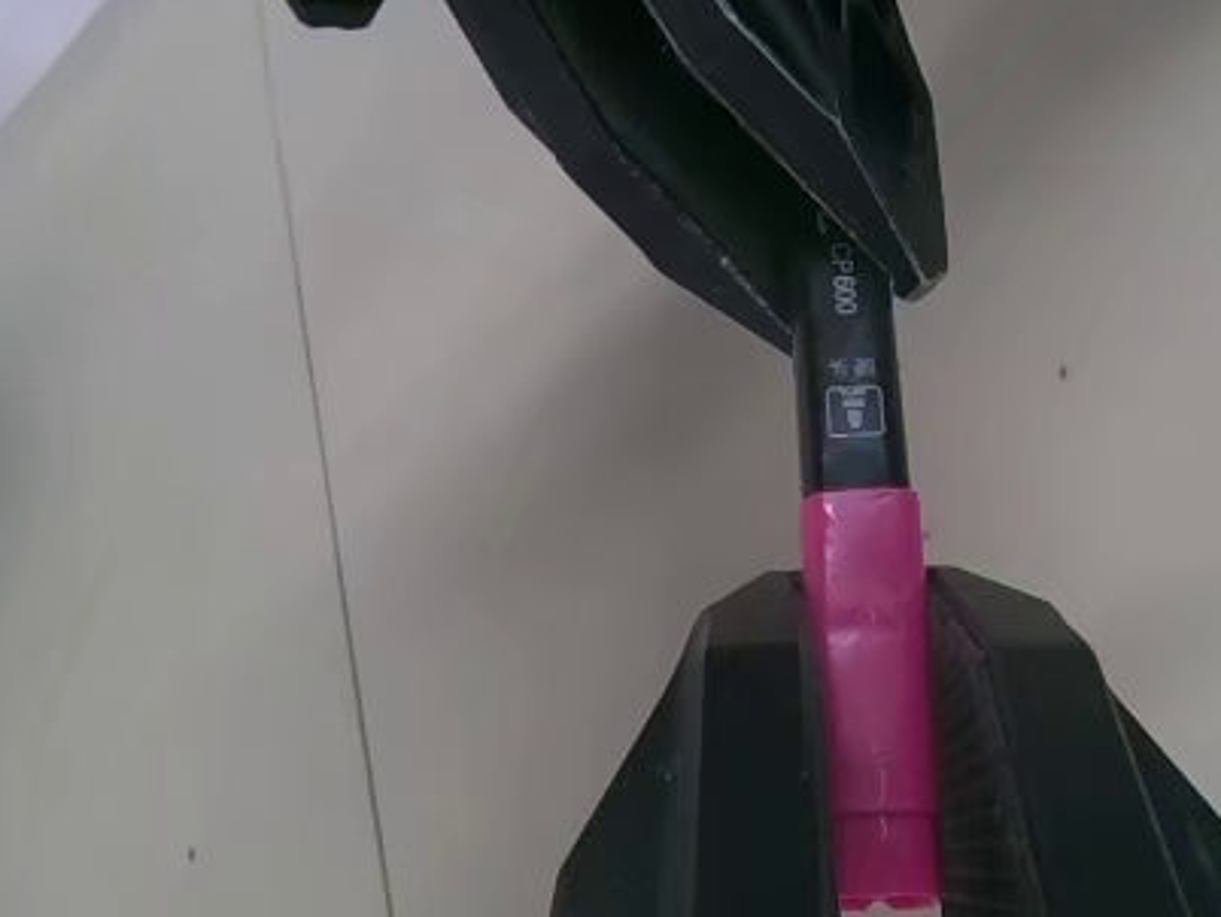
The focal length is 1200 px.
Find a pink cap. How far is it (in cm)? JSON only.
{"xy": [861, 532], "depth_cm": 9.5}
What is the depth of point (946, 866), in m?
0.088
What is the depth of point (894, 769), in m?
0.090
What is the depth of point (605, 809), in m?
0.071
